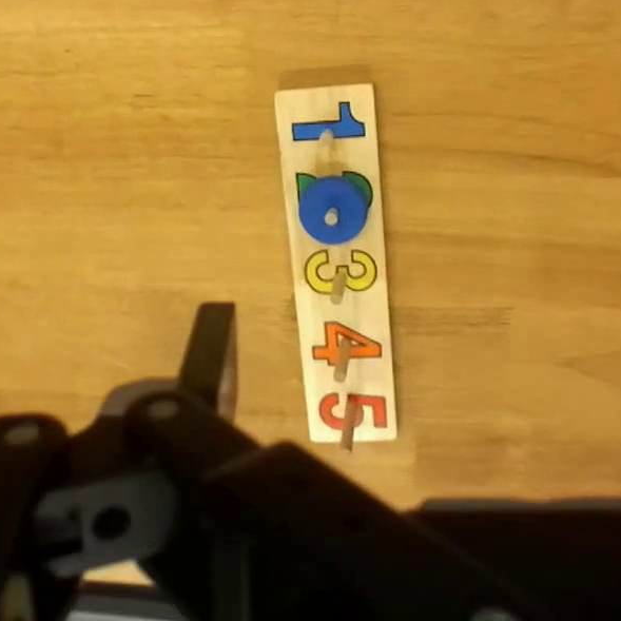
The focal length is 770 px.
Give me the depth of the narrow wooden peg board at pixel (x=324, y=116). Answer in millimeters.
Around 421 millimeters
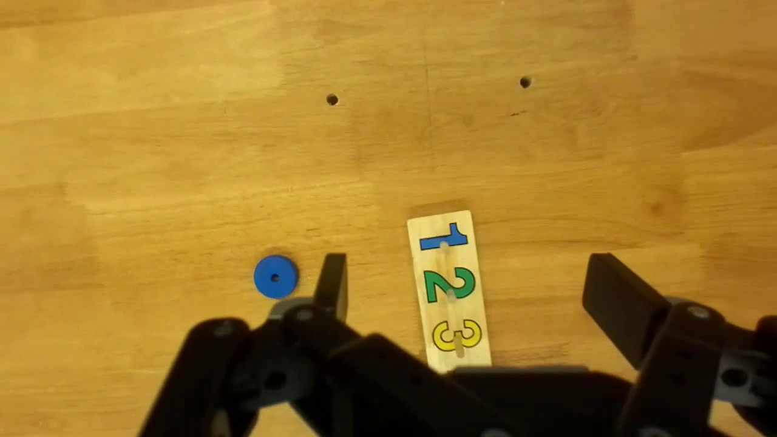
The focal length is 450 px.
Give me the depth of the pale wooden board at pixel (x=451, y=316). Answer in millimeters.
Around 378 millimeters
